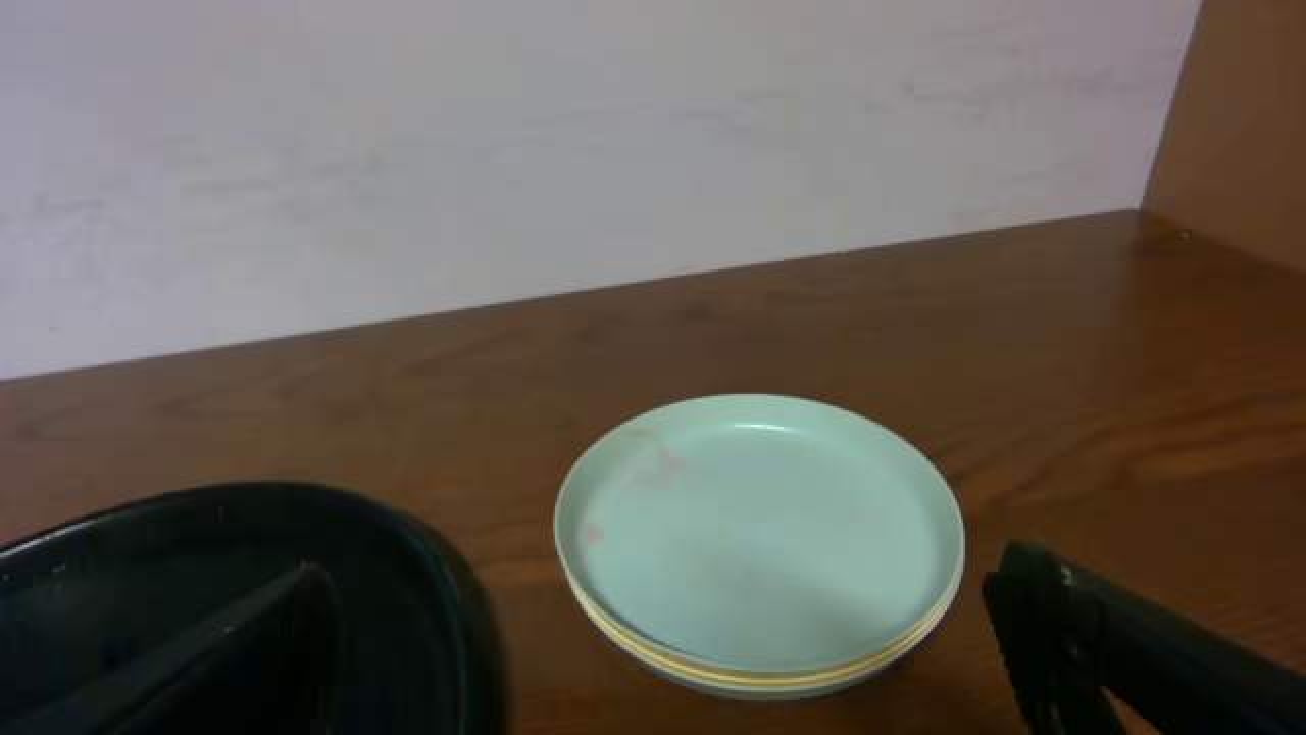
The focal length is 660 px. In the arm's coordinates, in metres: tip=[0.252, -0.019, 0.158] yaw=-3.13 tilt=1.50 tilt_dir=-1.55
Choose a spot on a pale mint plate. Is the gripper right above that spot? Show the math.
Pale mint plate: pixel (760, 531)
Going straight down, the gripper lands: below the image
Gap right in the image ≈ 0.036 m
Gap up in the image ≈ 0.185 m
Image right, in the arm's axes = (cos(yaw), sin(yaw)) = (cos(-3.13), sin(-3.13)) = (-1.000, -0.012)
Image up, in the arm's axes = (-sin(yaw), cos(yaw)) = (0.012, -1.000)
Move = gap right × image right + gap up × image up = 0.036 × (-1.000, -0.012) + 0.185 × (0.012, -1.000) = (-0.034, -0.185) m
Goal = tip + move = (0.252, -0.019) + (-0.034, -0.185) = (0.218, -0.204) m
Distance to move = √((-0.034)² + (-0.185)²) = 0.188 m
Lined up (within 0.02 m)? 0.188 ≥ 0.02, so no
